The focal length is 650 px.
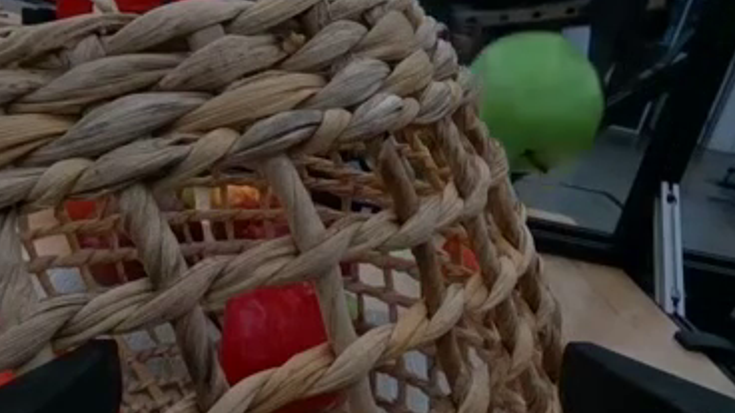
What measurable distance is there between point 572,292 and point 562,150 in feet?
1.102

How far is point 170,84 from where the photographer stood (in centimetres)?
12.2

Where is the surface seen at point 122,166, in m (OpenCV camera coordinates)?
(-0.044, -0.007, 0.114)

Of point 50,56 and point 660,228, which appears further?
point 660,228

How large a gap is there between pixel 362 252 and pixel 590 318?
589 millimetres

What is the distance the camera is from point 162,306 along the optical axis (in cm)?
9.8

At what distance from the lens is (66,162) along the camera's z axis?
112mm

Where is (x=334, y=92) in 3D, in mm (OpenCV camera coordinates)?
(-6, -21, 122)

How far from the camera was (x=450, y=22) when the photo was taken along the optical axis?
0.450 m

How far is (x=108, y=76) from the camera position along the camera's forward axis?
118 millimetres

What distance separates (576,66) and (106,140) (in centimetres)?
34.5

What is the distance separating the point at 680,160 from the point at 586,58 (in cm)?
43.3

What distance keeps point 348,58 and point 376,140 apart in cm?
1.8

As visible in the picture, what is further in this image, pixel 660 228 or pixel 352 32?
pixel 660 228

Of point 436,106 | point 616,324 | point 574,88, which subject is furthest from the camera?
point 616,324

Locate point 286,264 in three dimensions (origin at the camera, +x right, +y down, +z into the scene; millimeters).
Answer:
(-14, 10, 107)

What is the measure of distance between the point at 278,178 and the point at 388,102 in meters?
0.029

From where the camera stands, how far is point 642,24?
432 mm

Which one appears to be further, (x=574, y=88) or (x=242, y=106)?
(x=574, y=88)

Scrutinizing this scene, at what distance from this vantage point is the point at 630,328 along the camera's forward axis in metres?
0.655

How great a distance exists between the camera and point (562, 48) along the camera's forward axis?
41.6 centimetres

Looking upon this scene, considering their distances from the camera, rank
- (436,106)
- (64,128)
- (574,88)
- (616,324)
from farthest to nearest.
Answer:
(616,324), (574,88), (436,106), (64,128)

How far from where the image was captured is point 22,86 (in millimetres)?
114
